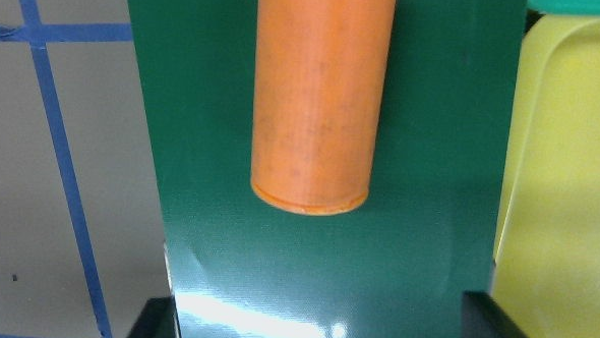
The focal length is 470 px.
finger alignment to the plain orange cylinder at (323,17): right 0.1 in, up 3.7 in
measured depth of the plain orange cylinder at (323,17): 5.7 in
